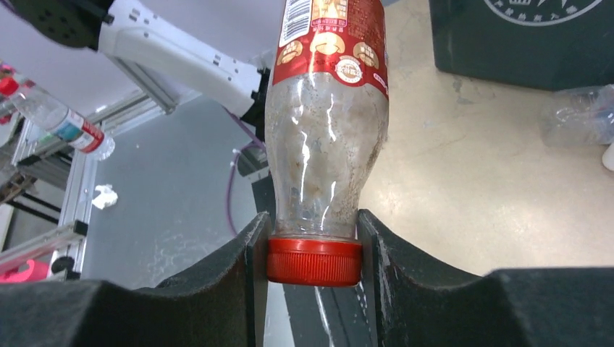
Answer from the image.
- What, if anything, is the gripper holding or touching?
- An upside-down plastic bottle
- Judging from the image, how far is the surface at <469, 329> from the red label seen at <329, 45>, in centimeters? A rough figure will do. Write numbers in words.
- fourteen centimetres
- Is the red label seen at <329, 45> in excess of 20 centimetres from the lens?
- no
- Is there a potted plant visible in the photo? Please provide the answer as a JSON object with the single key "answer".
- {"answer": "no"}
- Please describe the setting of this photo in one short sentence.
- The setting is an indoor workspace with a light tan surface, a grey floor and part of a robot arm in view.
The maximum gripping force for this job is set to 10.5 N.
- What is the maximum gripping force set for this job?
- 10.5 N
